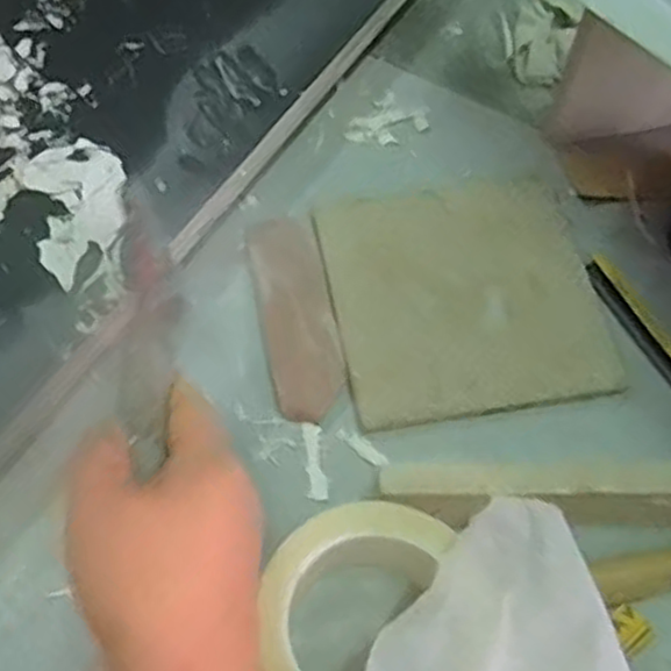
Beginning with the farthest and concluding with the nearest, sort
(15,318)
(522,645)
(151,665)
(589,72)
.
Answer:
1. (589,72)
2. (15,318)
3. (522,645)
4. (151,665)

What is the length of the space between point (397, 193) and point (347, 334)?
10.6cm

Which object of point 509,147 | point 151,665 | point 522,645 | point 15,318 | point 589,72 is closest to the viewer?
point 151,665

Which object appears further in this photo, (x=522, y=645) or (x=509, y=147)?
(x=509, y=147)

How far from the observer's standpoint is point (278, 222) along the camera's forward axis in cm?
50.9

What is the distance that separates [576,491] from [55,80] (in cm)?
38.8

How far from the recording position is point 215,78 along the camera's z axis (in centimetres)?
51.2

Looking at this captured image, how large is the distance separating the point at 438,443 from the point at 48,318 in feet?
0.708

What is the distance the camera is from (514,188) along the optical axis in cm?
51.4

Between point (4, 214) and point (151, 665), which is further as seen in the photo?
point (4, 214)

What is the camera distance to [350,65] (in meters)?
0.557

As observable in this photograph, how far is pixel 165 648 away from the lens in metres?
0.265

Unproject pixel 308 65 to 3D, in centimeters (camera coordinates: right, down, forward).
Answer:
(-1.7, -17.0, 52.0)

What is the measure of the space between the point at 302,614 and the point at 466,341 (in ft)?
0.561

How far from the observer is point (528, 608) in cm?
32.3

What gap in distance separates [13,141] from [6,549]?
23.7 centimetres

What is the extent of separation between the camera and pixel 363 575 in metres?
0.395

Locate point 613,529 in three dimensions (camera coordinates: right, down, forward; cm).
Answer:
(13.4, 9.4, 39.8)

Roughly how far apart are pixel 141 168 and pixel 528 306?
0.775ft

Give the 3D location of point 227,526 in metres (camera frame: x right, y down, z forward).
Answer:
(-0.041, 0.072, 0.308)

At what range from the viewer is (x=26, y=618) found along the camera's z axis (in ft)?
1.285

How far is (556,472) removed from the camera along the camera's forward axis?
387 mm
